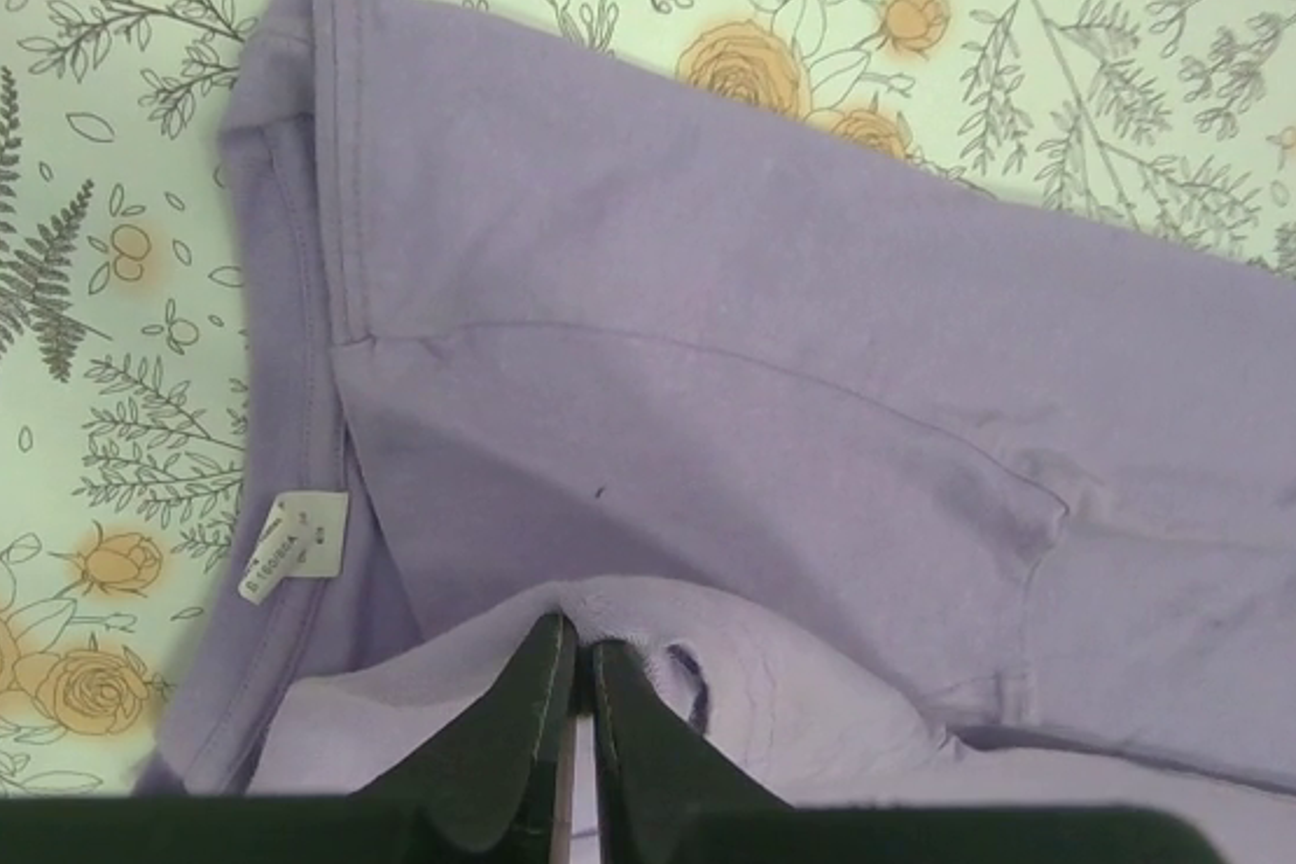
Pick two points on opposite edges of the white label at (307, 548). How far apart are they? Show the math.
True span ≈ 2.3 cm
Edge pixels: (258, 543), (341, 552)
Apparent span = √((341 - 258)² + (552 - 543)²) = 83 px
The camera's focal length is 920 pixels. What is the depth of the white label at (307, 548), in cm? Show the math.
Distance = focal length · true span / apparent span = 920 · 2.3 / 83 = 25.5 cm
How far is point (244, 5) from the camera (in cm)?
21.7
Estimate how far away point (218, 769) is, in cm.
25.5
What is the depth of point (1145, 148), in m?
0.278
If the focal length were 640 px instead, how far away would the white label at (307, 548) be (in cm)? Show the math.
Distance = focal length · true span / apparent span = 640 · 2.3 / 83 = 17.7 cm
